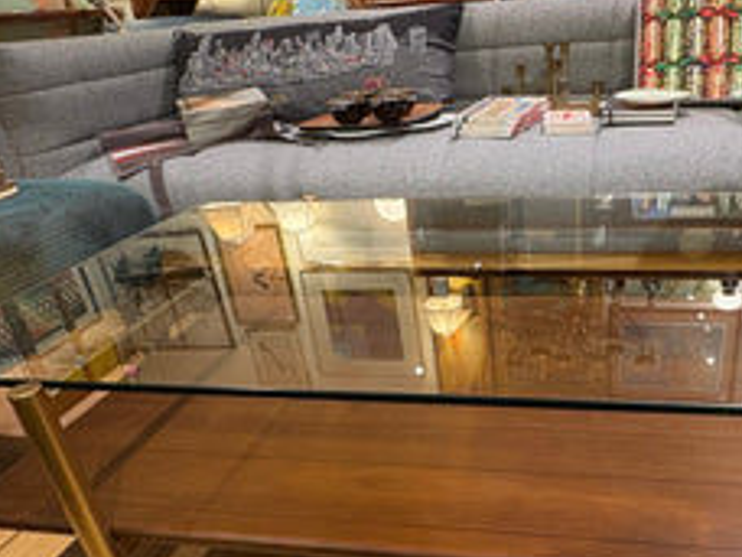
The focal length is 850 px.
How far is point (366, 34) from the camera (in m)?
1.500
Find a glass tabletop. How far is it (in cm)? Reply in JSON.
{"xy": [603, 311], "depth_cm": 77.1}
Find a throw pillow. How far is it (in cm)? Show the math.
Location: (320, 57)
Edges: (177, 66), (453, 47)
Span in the image = sqrt((453 - 177)^2 + (66 - 47)^2) = 277 px
True span ≈ 48.7 cm
Depth = focal length * true span / span in the image = 850 * 48.7 / 277 = 149.4 cm
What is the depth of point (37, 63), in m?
1.404
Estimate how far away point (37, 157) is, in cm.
145.1
